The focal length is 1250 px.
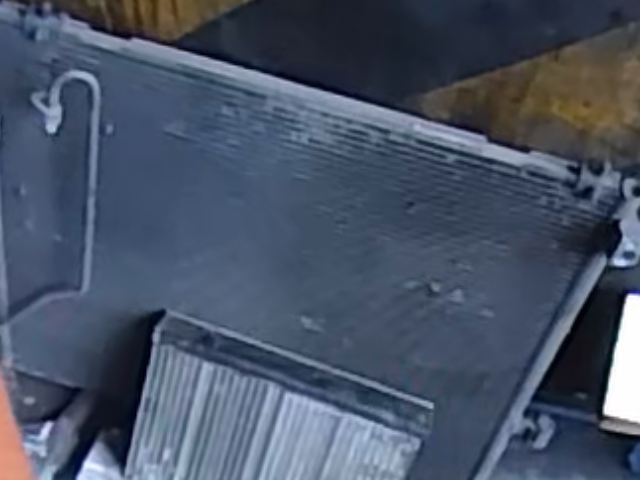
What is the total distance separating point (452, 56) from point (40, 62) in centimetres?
33.2

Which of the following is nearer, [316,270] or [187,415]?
[316,270]

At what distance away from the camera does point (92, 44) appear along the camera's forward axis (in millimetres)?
983

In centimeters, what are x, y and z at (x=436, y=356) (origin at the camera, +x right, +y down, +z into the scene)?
(10.9, 10.8, 117.5)

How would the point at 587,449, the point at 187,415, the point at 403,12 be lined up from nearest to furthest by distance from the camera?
the point at 403,12 < the point at 187,415 < the point at 587,449

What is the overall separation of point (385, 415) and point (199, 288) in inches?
8.56

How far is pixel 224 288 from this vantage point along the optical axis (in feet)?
3.869

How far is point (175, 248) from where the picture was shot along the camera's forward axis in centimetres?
115.0

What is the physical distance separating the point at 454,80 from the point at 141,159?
291 mm

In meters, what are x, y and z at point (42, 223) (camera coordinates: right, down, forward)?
(-0.257, -0.016, 1.159)

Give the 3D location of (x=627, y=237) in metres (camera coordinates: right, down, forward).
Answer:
(0.242, -0.002, 0.990)

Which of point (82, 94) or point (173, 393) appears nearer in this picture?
point (82, 94)

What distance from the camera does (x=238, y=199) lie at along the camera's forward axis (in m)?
1.082

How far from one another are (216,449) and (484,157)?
0.466m

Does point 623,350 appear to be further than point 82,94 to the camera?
Yes

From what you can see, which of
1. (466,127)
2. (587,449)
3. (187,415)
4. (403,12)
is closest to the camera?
(403,12)

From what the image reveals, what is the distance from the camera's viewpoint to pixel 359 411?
1200 mm

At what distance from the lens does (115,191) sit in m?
1.103

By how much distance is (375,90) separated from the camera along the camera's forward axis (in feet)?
3.210

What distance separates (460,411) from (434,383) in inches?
1.67

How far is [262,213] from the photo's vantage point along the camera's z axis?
1090mm

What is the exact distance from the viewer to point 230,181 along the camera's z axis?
106.9cm

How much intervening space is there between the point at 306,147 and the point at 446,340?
0.254 meters
